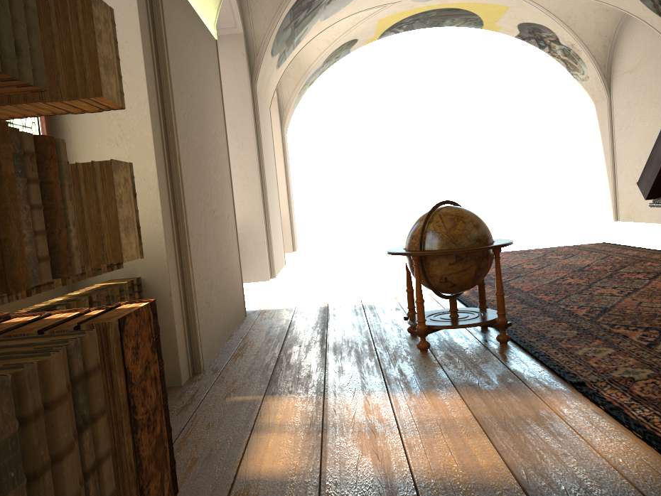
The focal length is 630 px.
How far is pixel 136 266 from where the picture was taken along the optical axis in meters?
5.65

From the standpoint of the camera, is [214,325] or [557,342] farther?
[214,325]

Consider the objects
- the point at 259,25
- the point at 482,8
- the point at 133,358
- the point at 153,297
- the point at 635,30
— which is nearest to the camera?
the point at 133,358

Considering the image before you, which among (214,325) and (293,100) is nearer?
(214,325)

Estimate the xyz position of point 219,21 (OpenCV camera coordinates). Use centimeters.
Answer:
(-227, -464, 1298)

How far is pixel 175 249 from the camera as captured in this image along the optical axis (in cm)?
592

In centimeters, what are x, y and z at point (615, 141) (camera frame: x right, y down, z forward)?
(963, -359, 2141)

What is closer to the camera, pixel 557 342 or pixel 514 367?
pixel 514 367

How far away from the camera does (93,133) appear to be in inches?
219

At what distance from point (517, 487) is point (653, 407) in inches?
55.7

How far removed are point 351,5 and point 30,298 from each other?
47.3ft

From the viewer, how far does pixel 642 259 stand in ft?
36.5

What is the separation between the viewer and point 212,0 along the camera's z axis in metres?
8.60

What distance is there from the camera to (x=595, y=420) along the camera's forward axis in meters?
3.97

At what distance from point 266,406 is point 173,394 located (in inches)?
40.7

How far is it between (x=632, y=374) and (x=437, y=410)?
153 centimetres

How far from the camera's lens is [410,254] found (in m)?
6.06

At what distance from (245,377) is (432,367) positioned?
5.60 feet

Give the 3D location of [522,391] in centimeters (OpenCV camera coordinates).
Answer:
(143, 106, 467)

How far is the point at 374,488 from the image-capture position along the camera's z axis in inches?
130

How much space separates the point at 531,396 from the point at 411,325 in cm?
198

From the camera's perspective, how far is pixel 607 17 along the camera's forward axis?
19.8 metres

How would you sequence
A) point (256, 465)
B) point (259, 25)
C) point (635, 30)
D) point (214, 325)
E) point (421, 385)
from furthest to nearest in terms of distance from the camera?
point (635, 30)
point (259, 25)
point (214, 325)
point (421, 385)
point (256, 465)
